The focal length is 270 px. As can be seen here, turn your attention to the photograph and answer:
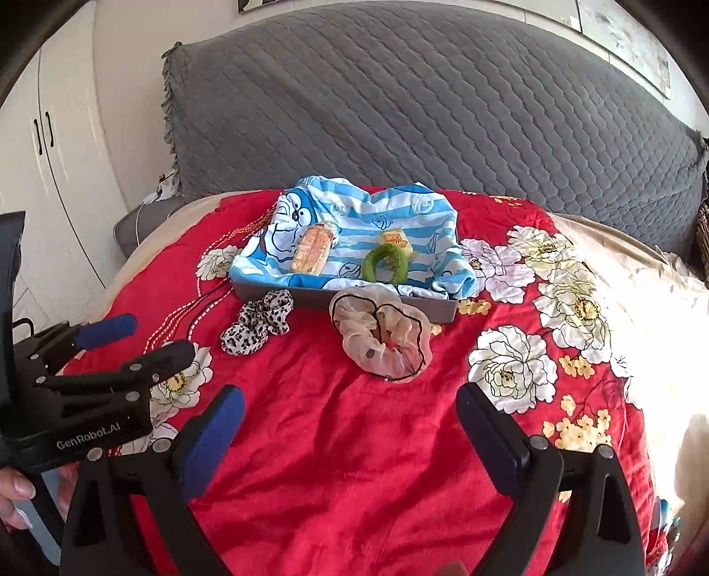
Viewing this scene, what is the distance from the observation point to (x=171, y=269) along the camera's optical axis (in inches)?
16.60

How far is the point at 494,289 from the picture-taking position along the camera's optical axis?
327mm

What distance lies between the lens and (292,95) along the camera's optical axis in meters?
0.540

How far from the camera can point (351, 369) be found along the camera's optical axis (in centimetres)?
27.7

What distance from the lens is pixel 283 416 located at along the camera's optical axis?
0.800 feet

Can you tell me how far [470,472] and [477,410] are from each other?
5.66 inches

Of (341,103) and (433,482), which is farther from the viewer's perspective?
(341,103)

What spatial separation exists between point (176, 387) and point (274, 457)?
166mm

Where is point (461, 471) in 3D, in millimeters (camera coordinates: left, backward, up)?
(-90, -184, -134)

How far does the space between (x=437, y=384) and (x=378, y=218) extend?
0.994ft

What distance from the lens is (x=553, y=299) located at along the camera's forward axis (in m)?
0.296

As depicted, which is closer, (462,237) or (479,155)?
(462,237)

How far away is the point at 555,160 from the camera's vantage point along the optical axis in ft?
1.627

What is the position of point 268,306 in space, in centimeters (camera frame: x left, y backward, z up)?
(9.7, -30.5, 0.3)

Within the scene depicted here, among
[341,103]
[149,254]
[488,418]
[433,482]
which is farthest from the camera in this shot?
[341,103]

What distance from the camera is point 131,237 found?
803 millimetres

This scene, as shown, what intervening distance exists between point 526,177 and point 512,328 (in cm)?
54.8

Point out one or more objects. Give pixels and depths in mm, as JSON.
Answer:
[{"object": "pink scrunchie", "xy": [381, 339], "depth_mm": 275}]
